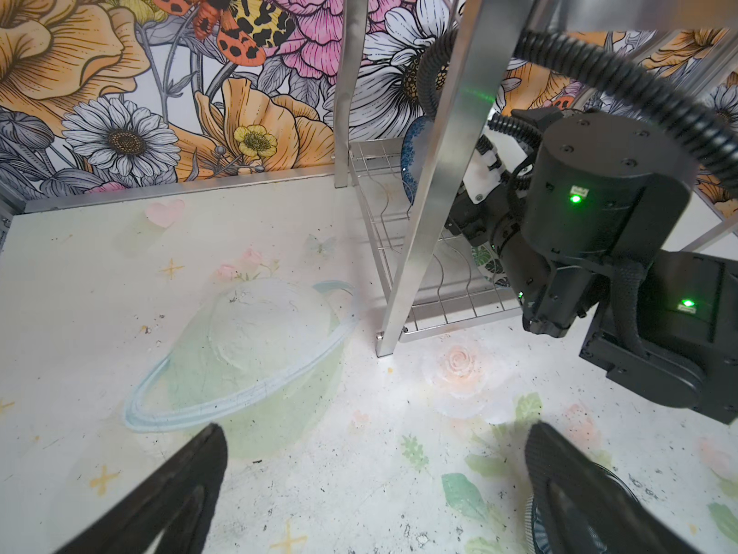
What distance is the spot at x=21, y=525 from the camera at (m)?
=> ~0.293 m
Given the spot at x=405, y=316 and the spot at x=735, y=460, return the one closer to the camera.
=> the spot at x=405, y=316
What's the depth to the spot at x=230, y=76 (m)?
=> ~0.398 m
